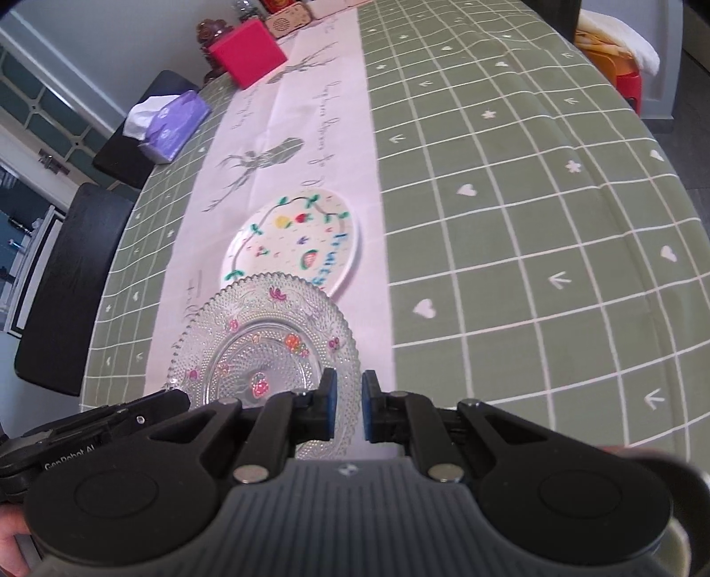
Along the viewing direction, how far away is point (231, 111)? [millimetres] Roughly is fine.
It's roughly 541 millimeters from the lens.
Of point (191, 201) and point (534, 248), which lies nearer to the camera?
Point (534, 248) is nearer the lens.
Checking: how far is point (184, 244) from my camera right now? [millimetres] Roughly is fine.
The camera is 400 millimeters from point (184, 244).
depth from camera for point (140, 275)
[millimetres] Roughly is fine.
Approximately 429 millimeters.
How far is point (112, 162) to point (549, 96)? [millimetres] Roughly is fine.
818 millimeters or so.
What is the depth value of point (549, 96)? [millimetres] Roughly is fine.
Close to 253 millimeters.
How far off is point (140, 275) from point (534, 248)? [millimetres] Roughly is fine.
That's roughly 495 millimeters.
